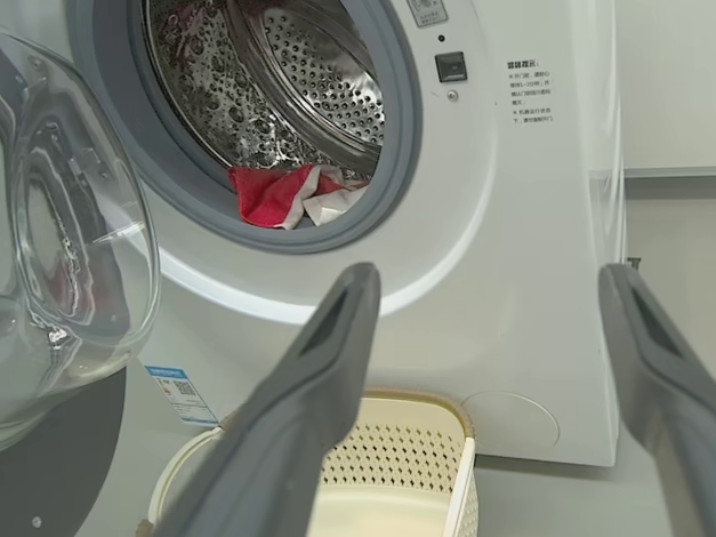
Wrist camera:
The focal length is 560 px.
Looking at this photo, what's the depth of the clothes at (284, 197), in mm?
It's 600 mm away.
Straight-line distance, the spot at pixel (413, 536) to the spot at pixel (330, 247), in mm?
~296 mm
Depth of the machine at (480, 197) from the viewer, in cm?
Its depth is about 42.7 cm.
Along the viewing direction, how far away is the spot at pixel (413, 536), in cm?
Approximately 54.6 cm.
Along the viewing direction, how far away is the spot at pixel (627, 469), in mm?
Its depth is about 544 mm.
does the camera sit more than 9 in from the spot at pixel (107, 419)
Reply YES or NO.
YES
